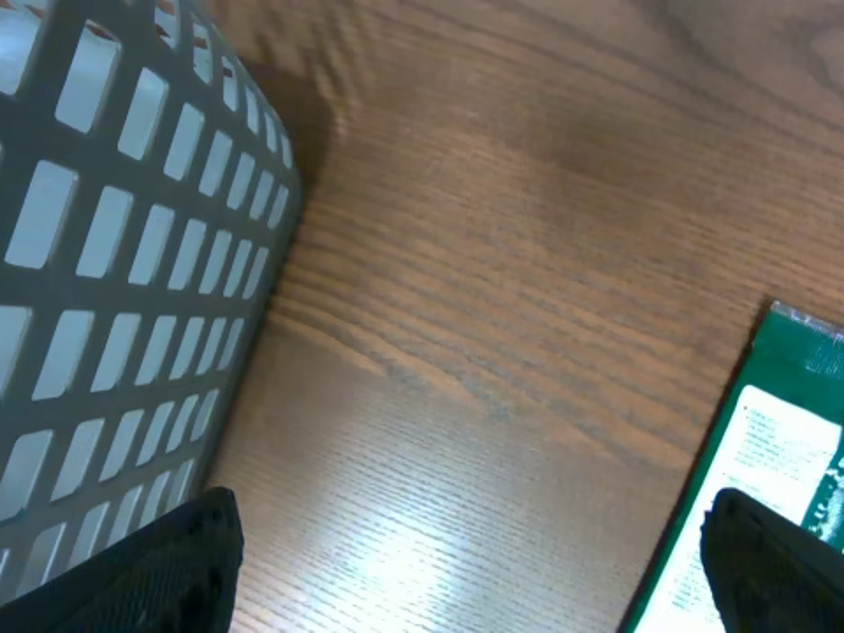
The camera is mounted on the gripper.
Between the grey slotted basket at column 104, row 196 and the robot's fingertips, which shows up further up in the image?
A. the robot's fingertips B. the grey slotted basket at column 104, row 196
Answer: B.
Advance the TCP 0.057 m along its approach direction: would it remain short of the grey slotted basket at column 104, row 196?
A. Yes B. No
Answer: A.
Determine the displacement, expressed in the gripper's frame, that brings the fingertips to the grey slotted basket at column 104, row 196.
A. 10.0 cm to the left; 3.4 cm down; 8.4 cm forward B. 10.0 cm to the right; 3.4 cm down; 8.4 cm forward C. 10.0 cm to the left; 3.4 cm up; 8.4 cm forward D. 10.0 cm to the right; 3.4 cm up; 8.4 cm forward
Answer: C.
